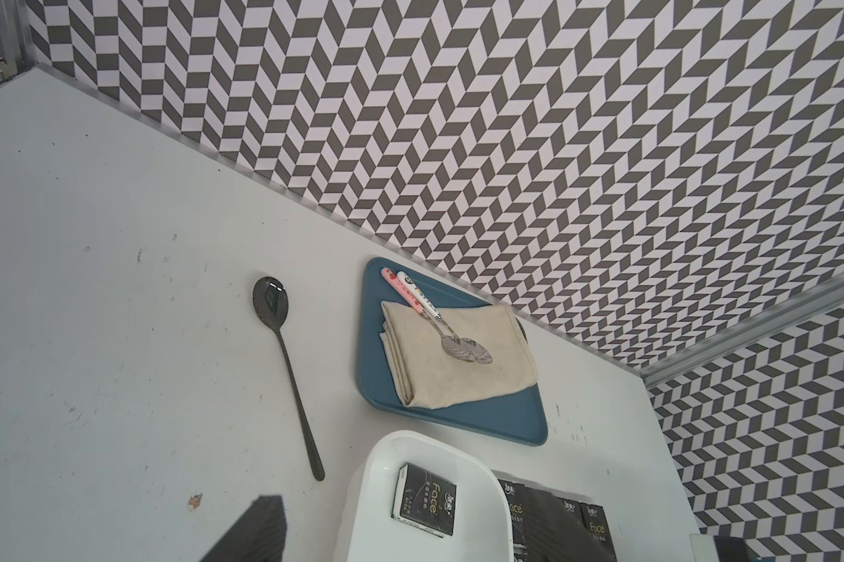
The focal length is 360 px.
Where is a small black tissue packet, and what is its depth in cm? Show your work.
Position in the image: (427, 495)
Edge pixels: (396, 489), (454, 512)
Size in the image = √((454 - 396)² + (512 - 489)²) = 62 px
True size ≈ 6.6 cm
Distance from the camera = focal length · true size / size in the image = 360 · 6.6 / 62 = 38.3 cm
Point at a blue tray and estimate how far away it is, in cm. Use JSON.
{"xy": [510, 416], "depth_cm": 52.6}
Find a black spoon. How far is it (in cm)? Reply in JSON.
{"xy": [267, 294], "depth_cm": 41.8}
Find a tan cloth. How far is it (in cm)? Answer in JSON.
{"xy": [438, 380], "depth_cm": 46.6}
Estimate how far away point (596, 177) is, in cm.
52.1
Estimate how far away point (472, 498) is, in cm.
38.6
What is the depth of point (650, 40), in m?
0.403
